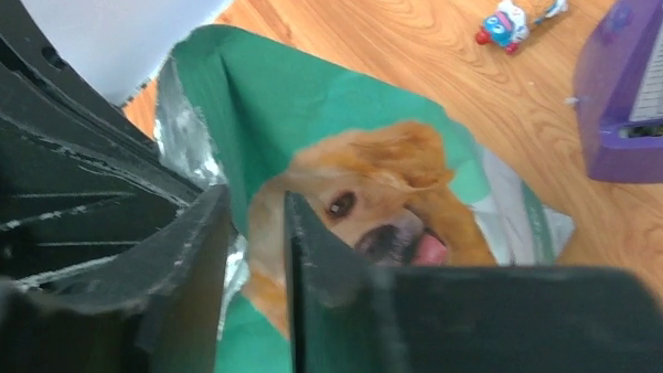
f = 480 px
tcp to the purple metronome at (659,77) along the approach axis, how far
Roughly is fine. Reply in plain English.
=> Along the tool axis, the purple metronome at (659,77) sits beyond the tool tip by 0.13 m.
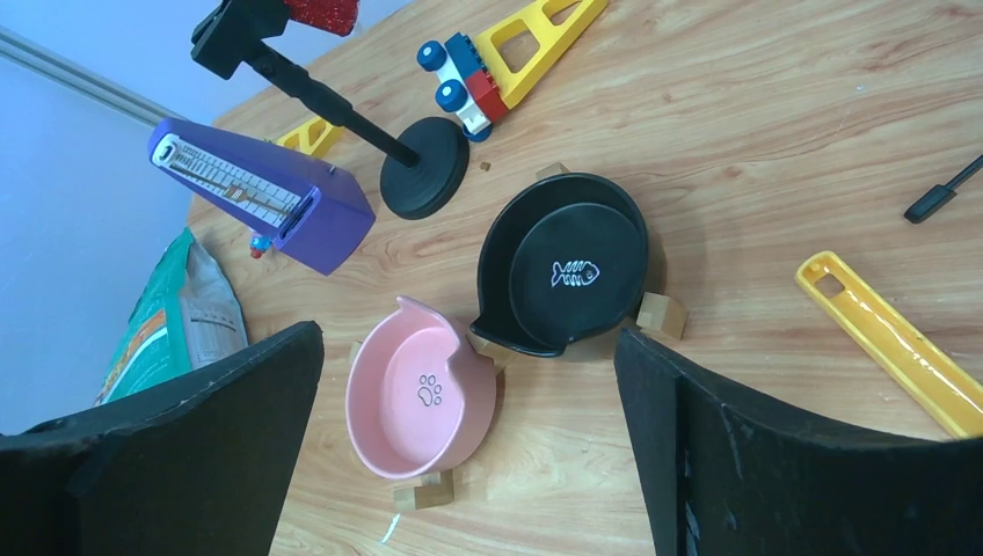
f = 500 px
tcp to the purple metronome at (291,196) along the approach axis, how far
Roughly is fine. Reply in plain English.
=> Along the tool axis, the purple metronome at (291,196) sits beyond the tool tip by 0.29 m.
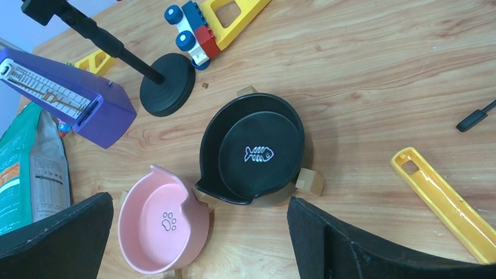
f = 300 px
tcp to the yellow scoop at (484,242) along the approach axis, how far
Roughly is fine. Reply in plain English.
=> Along the tool axis, the yellow scoop at (484,242) sits beyond the tool tip by 0.02 m.
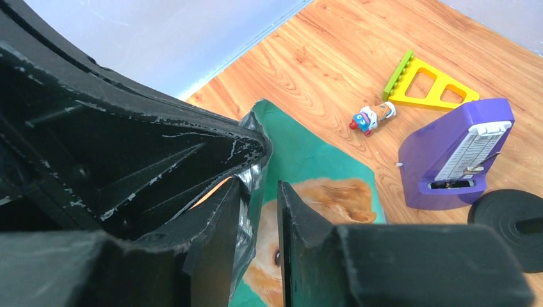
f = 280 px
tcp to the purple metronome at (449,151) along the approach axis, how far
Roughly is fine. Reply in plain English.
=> Along the tool axis, the purple metronome at (449,151) sits beyond the tool tip by 0.11 m.
